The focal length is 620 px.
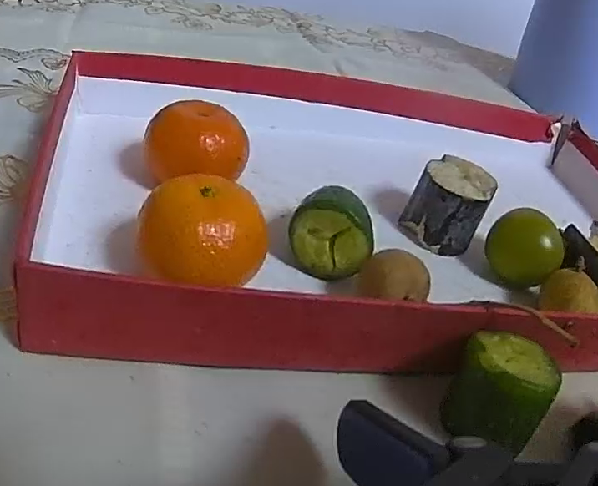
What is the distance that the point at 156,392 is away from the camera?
172 mm

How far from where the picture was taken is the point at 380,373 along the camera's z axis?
0.203 meters

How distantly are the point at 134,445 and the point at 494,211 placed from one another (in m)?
0.241

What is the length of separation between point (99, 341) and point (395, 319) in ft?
0.285

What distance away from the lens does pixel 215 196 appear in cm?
19.8

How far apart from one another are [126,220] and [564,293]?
0.589ft

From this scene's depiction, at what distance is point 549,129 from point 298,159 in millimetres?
191

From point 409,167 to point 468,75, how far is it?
29.2 centimetres

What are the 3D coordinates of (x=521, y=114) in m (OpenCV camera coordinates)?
(0.149, -0.081, 0.385)

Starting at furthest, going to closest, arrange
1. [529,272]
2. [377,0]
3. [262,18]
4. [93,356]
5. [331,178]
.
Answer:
[377,0]
[262,18]
[331,178]
[529,272]
[93,356]

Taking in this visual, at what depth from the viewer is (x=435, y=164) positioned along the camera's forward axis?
0.921ft

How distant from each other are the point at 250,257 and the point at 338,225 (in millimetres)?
41

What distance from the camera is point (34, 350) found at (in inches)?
6.68

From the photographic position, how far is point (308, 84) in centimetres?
34.0

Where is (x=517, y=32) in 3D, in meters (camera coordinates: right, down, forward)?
(0.445, -0.399, 1.120)

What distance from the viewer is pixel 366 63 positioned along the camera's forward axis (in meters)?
0.520

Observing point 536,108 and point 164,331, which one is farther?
point 536,108

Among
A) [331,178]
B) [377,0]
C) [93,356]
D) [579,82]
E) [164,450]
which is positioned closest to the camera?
[164,450]

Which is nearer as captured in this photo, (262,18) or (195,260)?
(195,260)

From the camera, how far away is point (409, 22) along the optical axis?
115.2 cm

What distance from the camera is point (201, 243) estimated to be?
0.189 m

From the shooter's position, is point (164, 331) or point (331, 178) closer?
point (164, 331)

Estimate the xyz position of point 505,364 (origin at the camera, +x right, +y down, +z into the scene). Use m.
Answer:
(0.062, 0.034, 0.174)
